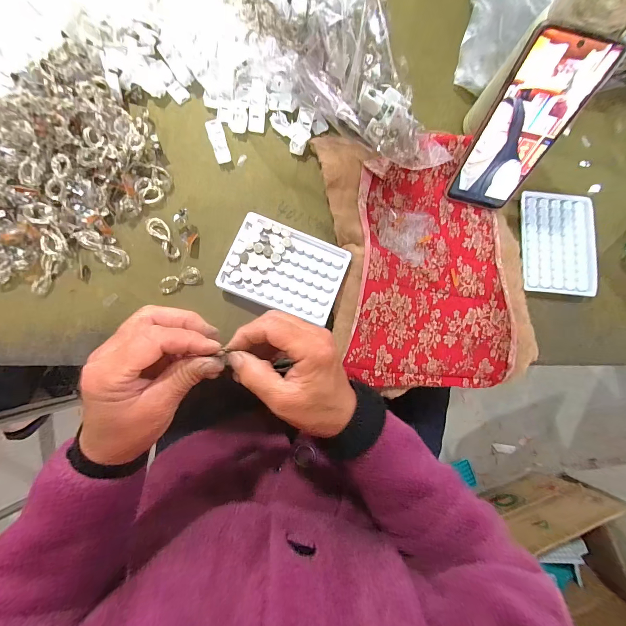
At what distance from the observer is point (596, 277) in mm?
381

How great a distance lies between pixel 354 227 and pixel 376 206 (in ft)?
0.156

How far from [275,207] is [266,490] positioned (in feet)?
1.138

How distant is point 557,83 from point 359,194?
0.203 m

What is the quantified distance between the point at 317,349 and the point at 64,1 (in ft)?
1.618

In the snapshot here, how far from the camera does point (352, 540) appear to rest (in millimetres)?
293

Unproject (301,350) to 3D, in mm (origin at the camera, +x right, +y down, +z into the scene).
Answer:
(-9, 29, 241)

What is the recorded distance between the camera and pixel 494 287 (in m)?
0.370

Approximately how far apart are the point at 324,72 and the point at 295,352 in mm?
345

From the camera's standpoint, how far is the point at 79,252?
0.347m

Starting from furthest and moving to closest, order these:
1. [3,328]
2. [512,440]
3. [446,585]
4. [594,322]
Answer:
1. [512,440]
2. [594,322]
3. [3,328]
4. [446,585]

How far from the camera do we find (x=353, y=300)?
0.351m

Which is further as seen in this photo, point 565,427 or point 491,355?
point 565,427

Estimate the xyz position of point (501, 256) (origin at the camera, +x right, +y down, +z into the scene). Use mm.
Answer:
(232, -70, 373)

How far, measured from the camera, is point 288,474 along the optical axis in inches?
15.11

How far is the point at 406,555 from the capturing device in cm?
28.4

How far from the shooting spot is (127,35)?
376mm

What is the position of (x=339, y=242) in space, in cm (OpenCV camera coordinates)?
(3.2, -8.5, 36.5)

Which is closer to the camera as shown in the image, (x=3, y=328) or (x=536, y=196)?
(x=3, y=328)

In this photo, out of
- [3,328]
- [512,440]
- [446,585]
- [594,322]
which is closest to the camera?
[446,585]

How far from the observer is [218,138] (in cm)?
37.5

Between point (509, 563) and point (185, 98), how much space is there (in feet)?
2.012

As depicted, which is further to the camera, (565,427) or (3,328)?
(565,427)
